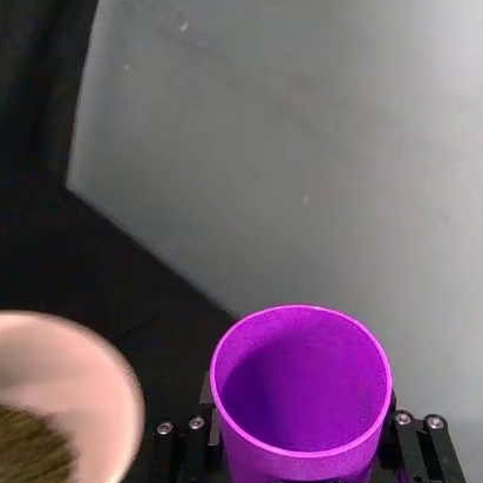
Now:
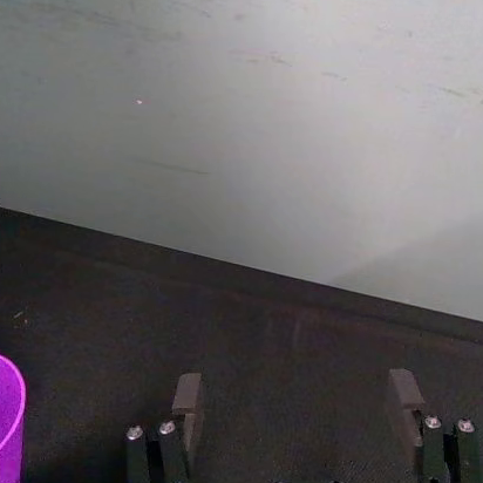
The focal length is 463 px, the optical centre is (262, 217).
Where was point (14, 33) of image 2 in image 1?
[228, 106]
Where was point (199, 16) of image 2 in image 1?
[393, 155]
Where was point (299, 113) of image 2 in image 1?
[448, 266]
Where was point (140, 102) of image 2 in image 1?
[308, 200]
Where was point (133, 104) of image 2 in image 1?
[301, 199]
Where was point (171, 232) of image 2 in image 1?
hidden
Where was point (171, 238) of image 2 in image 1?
hidden
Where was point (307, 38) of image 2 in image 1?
out of view
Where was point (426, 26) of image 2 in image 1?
out of view
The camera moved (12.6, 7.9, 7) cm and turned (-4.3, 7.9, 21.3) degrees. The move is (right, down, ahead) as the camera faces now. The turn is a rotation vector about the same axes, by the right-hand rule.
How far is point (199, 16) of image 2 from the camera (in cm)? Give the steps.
Match in image 1: (393, 155)
Lens distortion: small
With the camera's turn undone = (393, 155) rotated by (4.3, -7.9, -21.3) degrees = (292, 90)
Disparity in x = 292 - 199 = 93 px
Pixels from centre = 292 - 262 = 30 px
Depth = (focal length * move right - pixels from centre * move ahead) / disparity = (463 * 12.6 - 30 * 7) / 93 = (5833.8 - 210) / 93 = 5623.8 / 93 = 60.5 cm
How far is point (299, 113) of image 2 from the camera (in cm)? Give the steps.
Match in image 1: (448, 266)
Lens distortion: small
With the camera's turn undone = (448, 266) rotated by (4.3, -7.9, -21.3) degrees = (377, 174)
Disparity in x = 377 - 299 = 78 px
Pixels from centre = 377 - 262 = 115 px
Depth = (focal length * move right - pixels from centre * move ahead) / disparity = (463 * 12.6 - 115 * 7) / 78 = (5833.8 - 805) / 78 = 5028.8 / 78 = 64.5 cm
